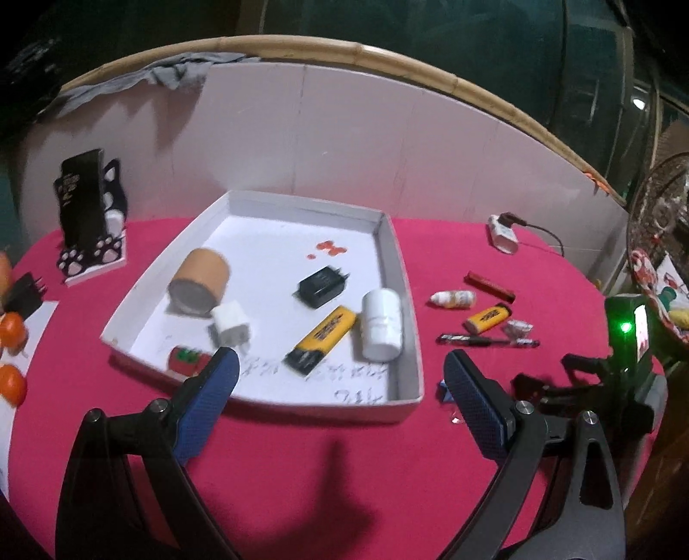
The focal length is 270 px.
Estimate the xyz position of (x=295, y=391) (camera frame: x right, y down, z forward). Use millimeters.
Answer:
(-34, 83, 187)

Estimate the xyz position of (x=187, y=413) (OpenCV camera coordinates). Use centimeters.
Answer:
(-4.9, 4.2, 6.7)

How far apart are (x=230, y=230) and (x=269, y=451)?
0.300 m

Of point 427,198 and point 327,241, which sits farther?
point 427,198

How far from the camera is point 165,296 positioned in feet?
0.768

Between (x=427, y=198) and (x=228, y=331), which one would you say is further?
(x=427, y=198)

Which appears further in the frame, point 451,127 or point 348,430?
point 451,127

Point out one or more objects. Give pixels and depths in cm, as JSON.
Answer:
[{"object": "shallow white cardboard tray", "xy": [409, 302], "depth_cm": 23.3}, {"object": "black charger block", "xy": [320, 284], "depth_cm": 25.9}, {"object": "white plastic bottle", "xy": [381, 325], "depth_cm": 21.3}, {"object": "brown cardboard cylinder", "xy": [200, 282], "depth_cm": 19.9}, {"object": "yellow-and-black lighter", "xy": [322, 340], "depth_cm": 21.4}, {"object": "white plug adapter", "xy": [231, 328], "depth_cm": 19.5}]

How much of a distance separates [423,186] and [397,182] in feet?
0.187

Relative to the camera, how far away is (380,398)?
0.194 meters

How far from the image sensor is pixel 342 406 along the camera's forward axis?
15.1 centimetres

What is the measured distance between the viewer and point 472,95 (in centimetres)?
38.9

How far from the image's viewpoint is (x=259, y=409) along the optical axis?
172 mm

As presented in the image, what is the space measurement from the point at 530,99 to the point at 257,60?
82.9 centimetres

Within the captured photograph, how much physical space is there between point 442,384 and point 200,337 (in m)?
0.215

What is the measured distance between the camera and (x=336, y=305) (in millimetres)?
269

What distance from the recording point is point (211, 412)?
0.271 ft

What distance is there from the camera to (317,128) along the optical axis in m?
0.346
